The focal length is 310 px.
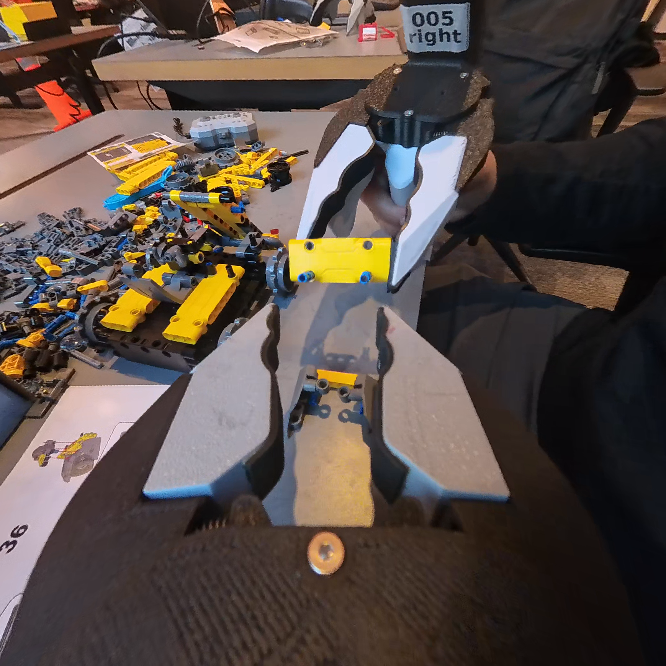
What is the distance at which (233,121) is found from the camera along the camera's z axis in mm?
490

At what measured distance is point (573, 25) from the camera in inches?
28.69

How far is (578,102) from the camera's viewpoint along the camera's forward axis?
768mm

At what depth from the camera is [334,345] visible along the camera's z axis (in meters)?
0.229

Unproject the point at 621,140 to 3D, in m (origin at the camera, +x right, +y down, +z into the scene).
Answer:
(0.251, -0.166, 0.275)

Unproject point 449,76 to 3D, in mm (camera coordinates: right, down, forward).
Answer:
(73, -160, 198)

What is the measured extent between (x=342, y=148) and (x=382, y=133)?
31 mm

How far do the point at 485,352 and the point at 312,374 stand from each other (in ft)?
0.689

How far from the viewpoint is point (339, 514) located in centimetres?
15.6

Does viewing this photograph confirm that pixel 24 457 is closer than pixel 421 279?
Yes

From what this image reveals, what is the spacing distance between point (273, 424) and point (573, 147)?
14.33 inches

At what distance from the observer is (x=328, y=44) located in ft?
2.059

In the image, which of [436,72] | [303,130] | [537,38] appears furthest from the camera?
[537,38]

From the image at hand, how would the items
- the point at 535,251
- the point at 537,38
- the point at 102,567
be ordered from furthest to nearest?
the point at 537,38, the point at 535,251, the point at 102,567

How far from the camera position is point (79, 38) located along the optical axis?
153.6 centimetres

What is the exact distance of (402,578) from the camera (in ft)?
0.152

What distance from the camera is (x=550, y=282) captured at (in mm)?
1245

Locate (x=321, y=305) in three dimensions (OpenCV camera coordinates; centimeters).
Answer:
(-1.0, -2.2, 25.8)

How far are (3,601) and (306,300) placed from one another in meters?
0.230

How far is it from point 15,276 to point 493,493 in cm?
41.1

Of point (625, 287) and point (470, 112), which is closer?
point (470, 112)

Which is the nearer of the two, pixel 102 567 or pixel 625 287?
pixel 102 567

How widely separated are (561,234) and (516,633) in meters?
0.367
